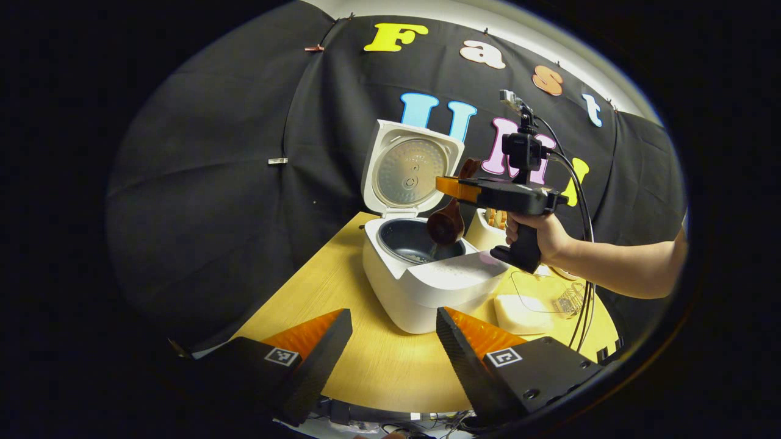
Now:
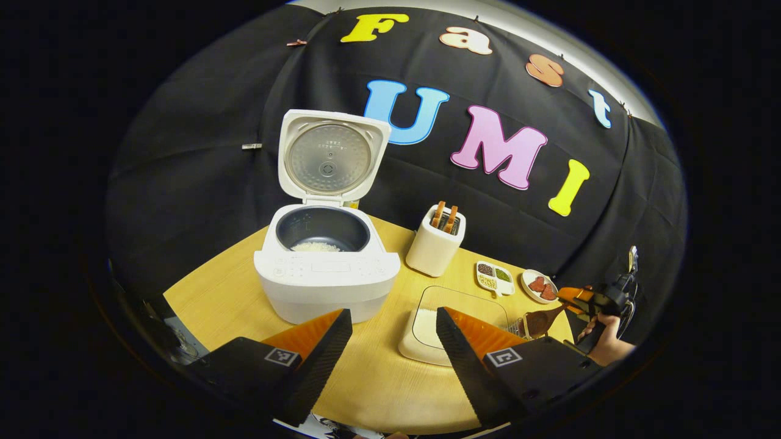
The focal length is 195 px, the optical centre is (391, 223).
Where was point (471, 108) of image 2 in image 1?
[495, 121]
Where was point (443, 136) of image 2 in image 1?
[474, 146]
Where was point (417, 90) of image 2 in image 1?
[449, 104]
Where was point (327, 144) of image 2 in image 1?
[413, 158]
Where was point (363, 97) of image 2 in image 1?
[398, 109]
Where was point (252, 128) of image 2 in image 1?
[276, 141]
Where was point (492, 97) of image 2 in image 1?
[509, 109]
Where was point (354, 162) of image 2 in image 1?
[432, 175]
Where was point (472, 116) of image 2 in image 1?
[497, 127]
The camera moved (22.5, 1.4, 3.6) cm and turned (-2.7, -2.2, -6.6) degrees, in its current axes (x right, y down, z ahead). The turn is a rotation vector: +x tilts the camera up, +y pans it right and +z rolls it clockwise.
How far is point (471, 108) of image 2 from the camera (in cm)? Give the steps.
Match in image 1: (495, 121)
Lens distortion: too large to triangulate
Depth by eye ≈ 56.1 cm
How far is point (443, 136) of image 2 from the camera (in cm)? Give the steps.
Match in image 1: (474, 146)
Lens distortion: too large to triangulate
Depth by eye ≈ 64.2 cm
